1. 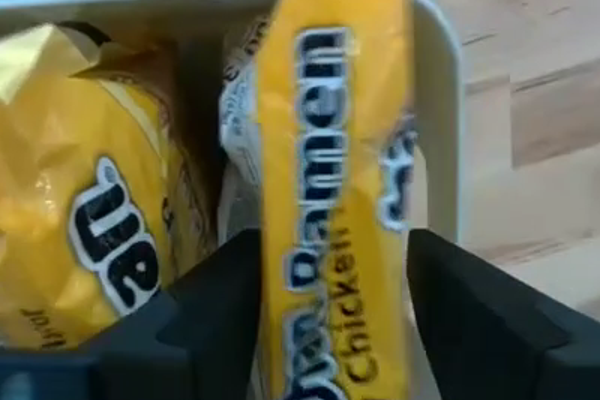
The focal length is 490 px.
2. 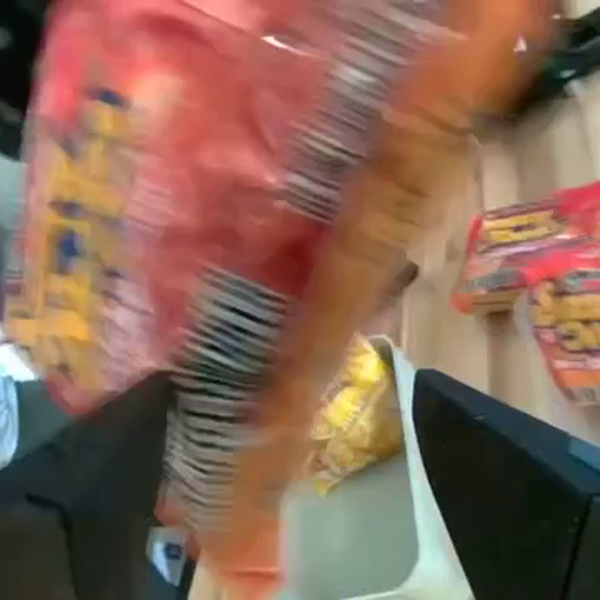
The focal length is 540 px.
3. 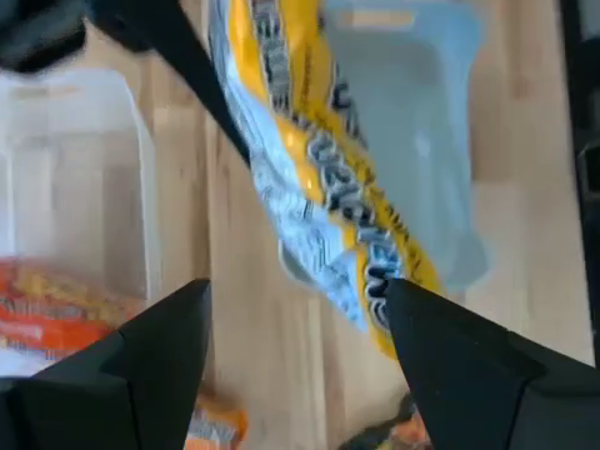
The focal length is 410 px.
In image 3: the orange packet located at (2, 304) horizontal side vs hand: left
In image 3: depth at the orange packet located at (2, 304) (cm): 22.4
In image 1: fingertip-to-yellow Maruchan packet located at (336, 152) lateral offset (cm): left by 0.4
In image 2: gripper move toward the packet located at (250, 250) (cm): left by 0.9, up by 2.8, forward by 0.4
